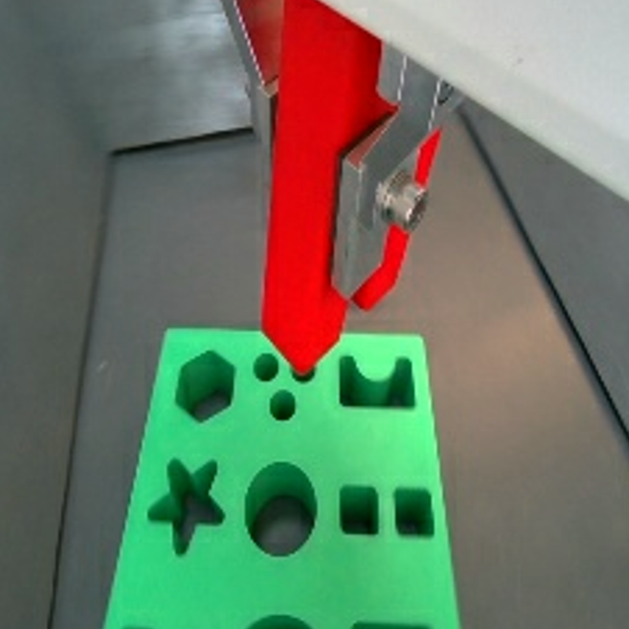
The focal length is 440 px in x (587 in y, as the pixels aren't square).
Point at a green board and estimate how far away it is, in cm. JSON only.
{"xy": [268, 502], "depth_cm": 36.5}
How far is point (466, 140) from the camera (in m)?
0.593
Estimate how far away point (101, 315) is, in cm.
46.7
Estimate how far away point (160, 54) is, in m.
0.583
